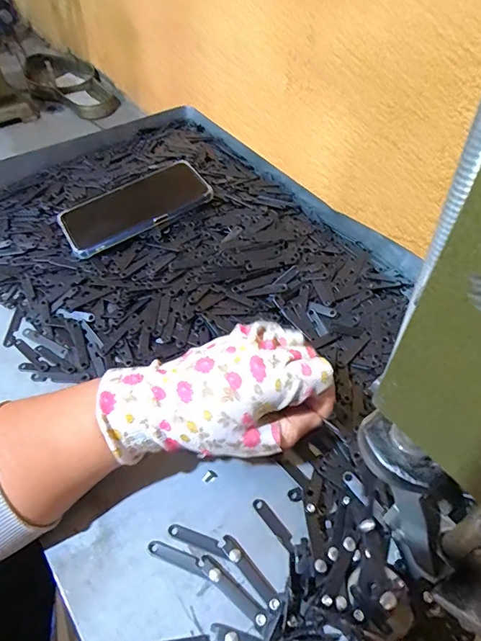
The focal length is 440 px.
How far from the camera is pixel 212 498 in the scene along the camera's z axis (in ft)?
1.041

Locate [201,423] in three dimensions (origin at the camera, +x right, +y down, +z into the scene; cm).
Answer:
(-2.3, 6.3, 26.6)

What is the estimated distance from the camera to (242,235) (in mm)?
470

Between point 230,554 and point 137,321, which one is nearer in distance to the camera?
point 230,554

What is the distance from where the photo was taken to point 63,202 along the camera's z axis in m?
0.519

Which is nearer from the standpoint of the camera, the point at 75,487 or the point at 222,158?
the point at 75,487

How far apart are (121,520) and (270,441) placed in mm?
122

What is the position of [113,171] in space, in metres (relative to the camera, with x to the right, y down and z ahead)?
(-0.162, -0.190, 0.559)

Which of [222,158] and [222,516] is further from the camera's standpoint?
[222,158]

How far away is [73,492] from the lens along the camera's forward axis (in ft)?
0.925

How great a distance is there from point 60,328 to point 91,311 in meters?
0.032

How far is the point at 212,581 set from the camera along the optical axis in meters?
0.281

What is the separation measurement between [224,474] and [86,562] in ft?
0.351

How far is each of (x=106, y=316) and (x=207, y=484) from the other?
0.186 metres

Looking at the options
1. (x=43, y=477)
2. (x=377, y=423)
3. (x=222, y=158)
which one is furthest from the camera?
(x=222, y=158)

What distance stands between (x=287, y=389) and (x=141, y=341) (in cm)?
18.1

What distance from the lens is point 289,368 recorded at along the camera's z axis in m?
0.271

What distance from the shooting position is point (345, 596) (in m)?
0.263

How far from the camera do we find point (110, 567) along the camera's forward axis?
286 mm

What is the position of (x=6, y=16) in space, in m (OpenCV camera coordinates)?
(-1.114, -1.450, 2.093)

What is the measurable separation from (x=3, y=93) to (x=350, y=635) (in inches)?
111.50

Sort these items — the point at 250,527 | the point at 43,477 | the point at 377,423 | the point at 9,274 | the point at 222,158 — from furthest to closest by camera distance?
the point at 222,158 → the point at 9,274 → the point at 250,527 → the point at 43,477 → the point at 377,423

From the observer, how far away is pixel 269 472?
0.328m
